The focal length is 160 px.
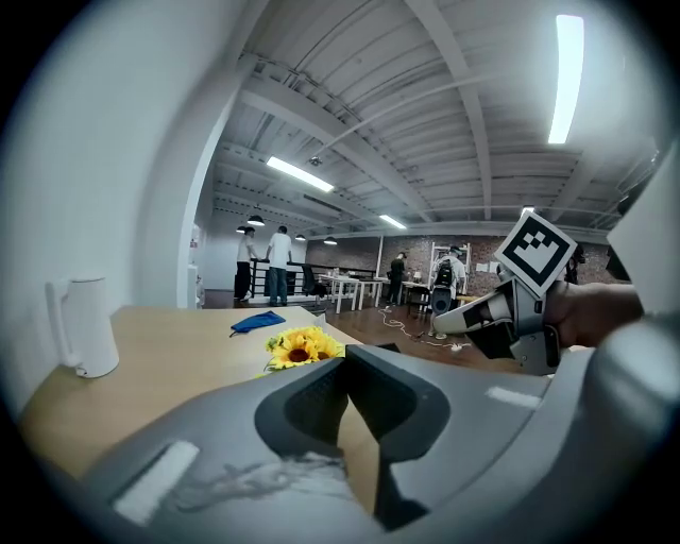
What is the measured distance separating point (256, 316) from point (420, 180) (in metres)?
3.532

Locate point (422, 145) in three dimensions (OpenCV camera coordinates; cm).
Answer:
(117.5, -179.9, 186.8)

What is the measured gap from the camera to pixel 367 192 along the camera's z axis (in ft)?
12.587

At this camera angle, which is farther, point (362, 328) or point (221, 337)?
point (362, 328)

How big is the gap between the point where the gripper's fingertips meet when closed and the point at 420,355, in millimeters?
2265

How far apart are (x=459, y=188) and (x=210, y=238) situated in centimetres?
702.8

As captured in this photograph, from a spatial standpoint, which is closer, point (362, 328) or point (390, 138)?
point (390, 138)

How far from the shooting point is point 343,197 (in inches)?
168.97

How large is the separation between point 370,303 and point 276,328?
4150 mm

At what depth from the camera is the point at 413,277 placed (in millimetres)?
4842

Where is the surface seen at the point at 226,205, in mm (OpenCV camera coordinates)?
(-3876, -2093, 4535)

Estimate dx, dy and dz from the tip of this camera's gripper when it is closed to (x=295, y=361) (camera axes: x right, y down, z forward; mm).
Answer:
(-91, 116, 148)

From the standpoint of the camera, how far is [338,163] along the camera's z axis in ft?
8.917

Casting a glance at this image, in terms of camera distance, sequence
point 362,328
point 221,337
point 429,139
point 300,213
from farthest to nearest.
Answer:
point 300,213
point 362,328
point 429,139
point 221,337

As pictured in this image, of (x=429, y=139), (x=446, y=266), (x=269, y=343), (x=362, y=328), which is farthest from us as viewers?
(x=362, y=328)

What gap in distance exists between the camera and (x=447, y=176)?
2.463 metres

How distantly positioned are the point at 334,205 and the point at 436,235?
3.254 meters

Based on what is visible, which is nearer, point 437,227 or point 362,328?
point 362,328

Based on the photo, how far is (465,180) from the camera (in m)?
2.378

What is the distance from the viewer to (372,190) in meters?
3.673

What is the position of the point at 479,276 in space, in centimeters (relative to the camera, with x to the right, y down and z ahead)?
(374.7, 25.1, 358.5)

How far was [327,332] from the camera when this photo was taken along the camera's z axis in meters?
0.705

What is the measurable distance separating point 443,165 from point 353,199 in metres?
2.588

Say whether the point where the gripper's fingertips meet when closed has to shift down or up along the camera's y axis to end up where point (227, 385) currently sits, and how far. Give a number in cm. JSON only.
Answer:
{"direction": "down", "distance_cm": 22.3}

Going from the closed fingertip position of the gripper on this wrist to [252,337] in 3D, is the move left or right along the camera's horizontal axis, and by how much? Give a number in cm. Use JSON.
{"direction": "left", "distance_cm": 34.5}

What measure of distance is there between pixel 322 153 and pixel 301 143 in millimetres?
409

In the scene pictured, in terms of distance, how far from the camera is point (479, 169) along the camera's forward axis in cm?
186.9
